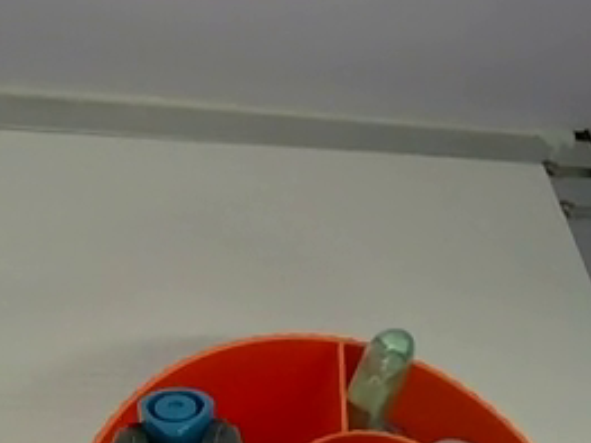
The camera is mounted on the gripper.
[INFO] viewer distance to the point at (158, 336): 0.356 meters.
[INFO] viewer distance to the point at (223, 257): 0.393 meters.
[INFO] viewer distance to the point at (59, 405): 0.323 meters.
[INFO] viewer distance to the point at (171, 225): 0.397 meters.
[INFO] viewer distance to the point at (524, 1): 0.460 meters.
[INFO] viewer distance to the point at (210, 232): 0.401 meters.
